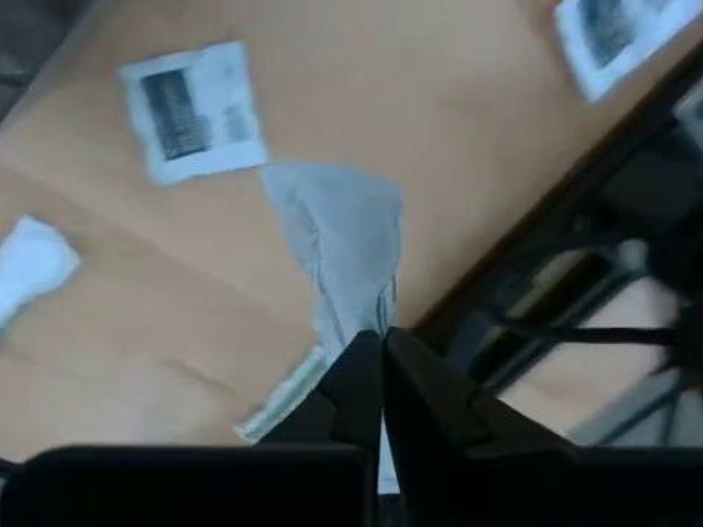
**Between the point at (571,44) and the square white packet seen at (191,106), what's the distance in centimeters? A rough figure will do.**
About 17 centimetres apart.

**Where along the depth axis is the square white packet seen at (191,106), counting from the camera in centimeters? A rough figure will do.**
I'd estimate 20 centimetres.

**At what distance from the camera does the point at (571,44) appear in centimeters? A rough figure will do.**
22 centimetres from the camera.

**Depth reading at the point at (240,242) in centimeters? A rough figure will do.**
Maybe 24 centimetres.

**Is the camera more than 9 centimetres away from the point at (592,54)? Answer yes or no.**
yes

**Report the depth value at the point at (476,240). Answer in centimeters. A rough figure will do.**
Close to 27 centimetres.

